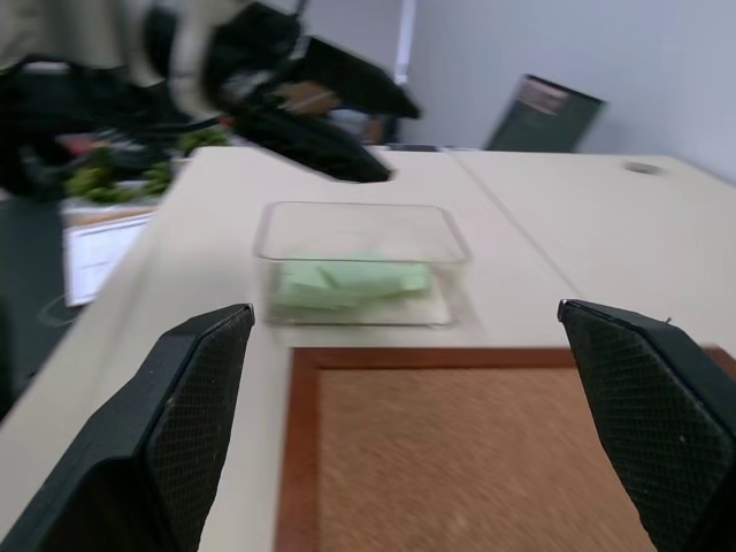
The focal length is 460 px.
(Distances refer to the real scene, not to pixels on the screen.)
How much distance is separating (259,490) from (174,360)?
0.177 m

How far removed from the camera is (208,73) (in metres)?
0.214

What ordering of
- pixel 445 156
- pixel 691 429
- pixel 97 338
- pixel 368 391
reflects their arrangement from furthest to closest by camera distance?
pixel 445 156, pixel 97 338, pixel 368 391, pixel 691 429

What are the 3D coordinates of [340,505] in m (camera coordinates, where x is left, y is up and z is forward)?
(0.010, -0.106, 0.211)

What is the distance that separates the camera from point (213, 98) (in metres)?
0.222

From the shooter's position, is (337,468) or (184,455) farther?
(337,468)

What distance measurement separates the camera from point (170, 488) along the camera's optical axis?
0.061 meters

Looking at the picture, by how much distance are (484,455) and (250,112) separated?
21.1 cm

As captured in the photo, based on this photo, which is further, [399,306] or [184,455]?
[399,306]

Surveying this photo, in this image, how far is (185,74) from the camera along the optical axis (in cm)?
21.3

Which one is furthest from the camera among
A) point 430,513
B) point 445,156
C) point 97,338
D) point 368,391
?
point 445,156

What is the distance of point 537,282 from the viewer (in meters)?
0.396

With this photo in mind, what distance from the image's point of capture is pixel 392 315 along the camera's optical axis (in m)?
0.339

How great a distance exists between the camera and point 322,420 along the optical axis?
25.1 centimetres

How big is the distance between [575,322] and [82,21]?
0.258 m

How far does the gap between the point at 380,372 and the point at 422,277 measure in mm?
116

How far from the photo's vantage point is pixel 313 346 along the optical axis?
12.12 inches

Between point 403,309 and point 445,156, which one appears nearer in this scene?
point 403,309

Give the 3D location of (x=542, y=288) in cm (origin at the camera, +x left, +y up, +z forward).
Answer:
(-15.4, -0.9, 38.6)

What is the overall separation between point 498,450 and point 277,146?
7.66 inches

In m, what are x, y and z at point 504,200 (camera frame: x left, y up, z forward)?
(-0.177, 0.095, 0.561)

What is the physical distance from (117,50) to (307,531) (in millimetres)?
252

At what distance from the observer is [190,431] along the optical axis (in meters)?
0.067
